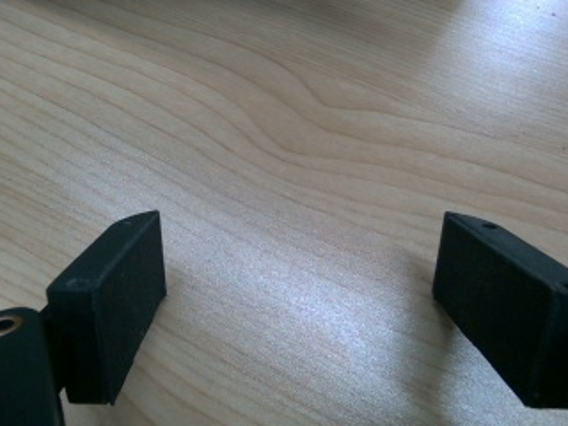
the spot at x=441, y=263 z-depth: 11.1 centimeters
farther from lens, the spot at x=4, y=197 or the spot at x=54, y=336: The spot at x=4, y=197
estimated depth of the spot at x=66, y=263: 13.8 centimeters
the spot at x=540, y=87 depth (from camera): 19.4 centimeters
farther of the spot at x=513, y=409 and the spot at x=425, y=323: The spot at x=425, y=323
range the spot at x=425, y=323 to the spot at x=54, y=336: 11.6 centimeters
